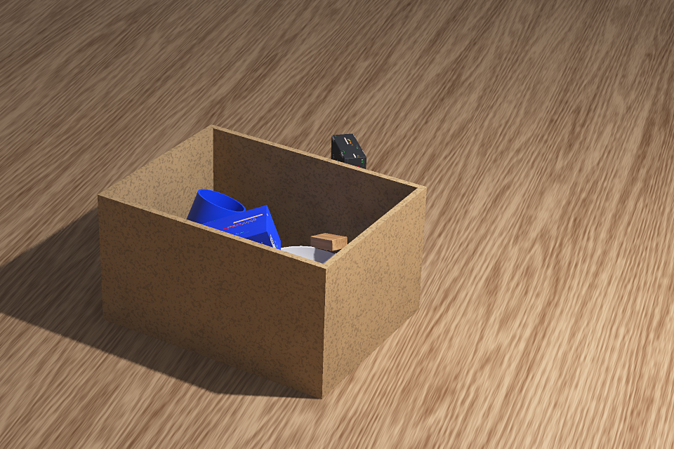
### depth of the block @ (x=328, y=241)
(Unit: metres) Digits only.
2.49

### How far away does point (x=301, y=363) sit from the point where this was shot in metres? Digits only.
2.35

### For point (x=526, y=74) and point (x=338, y=320), which is farther from the camera?
point (x=526, y=74)

### Tell me the distance from the viewpoint to point (x=375, y=335). (Unit: metres) Digits only.
2.46

### Judging by depth only, is point (x=206, y=311) nearer to the viewer than point (x=149, y=56)?
yes

